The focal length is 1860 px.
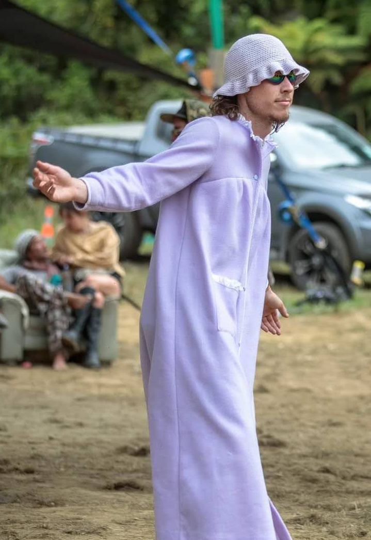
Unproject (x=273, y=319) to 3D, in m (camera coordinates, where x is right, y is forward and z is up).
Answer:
(0.32, 6.86, -0.18)

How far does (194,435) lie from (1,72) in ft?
134

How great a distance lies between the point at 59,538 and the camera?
711 centimetres

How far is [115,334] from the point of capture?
1528 cm

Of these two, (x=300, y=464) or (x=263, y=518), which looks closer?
(x=263, y=518)

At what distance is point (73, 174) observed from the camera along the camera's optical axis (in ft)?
82.6

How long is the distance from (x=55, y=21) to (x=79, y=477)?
36.4 meters

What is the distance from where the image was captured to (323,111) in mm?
42233

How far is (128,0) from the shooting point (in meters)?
36.1

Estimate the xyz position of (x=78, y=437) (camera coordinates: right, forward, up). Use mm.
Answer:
(-626, 10875, -977)

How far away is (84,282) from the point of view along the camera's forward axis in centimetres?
1508

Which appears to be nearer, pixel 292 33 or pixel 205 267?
pixel 205 267

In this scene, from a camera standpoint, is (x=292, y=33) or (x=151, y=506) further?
(x=292, y=33)

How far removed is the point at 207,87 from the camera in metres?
20.2

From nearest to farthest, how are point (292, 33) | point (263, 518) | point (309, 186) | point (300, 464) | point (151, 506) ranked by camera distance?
point (263, 518), point (151, 506), point (300, 464), point (309, 186), point (292, 33)

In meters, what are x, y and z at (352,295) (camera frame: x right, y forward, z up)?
(1.83, 20.38, -0.27)

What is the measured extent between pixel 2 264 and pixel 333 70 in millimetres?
25297

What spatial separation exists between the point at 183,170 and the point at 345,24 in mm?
37712

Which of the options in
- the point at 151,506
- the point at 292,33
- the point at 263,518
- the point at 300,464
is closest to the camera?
the point at 263,518

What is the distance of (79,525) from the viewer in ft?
24.6

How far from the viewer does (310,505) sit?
27.8 ft

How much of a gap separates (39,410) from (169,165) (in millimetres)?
6609

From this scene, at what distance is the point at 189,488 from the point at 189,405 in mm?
258
